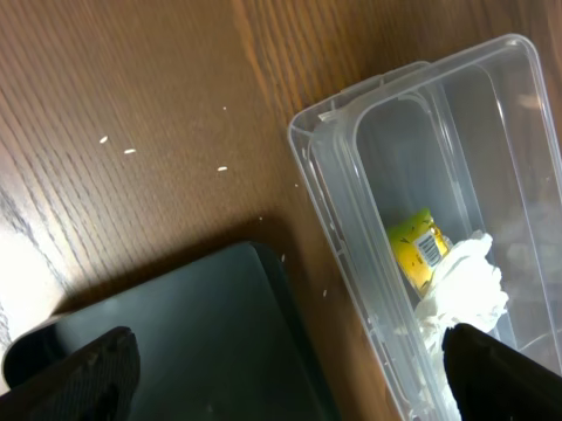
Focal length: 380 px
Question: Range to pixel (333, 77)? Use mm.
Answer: Roughly 305 mm.

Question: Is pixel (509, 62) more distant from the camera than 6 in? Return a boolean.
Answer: true

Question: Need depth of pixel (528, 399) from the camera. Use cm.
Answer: It's about 6.3 cm away.

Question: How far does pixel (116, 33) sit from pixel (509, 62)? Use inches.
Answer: Just about 11.0 in.

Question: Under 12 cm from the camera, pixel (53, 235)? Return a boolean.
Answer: false

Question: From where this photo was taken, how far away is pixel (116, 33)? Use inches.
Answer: Somewhere near 10.3 in.

